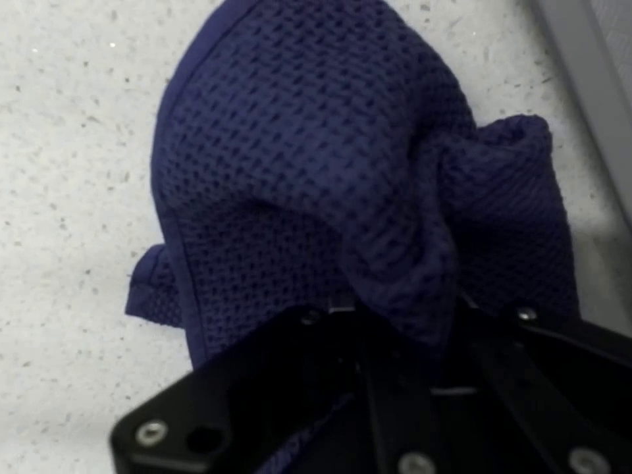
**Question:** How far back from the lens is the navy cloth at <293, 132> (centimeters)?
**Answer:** 11.0 cm

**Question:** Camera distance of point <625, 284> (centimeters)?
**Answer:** 19.3 cm

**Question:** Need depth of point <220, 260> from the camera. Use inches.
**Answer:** 5.7 in

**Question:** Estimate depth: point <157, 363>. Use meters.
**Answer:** 0.207 m

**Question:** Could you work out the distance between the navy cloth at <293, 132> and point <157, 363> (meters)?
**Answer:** 0.140 m

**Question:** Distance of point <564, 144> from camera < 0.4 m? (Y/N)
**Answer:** Y

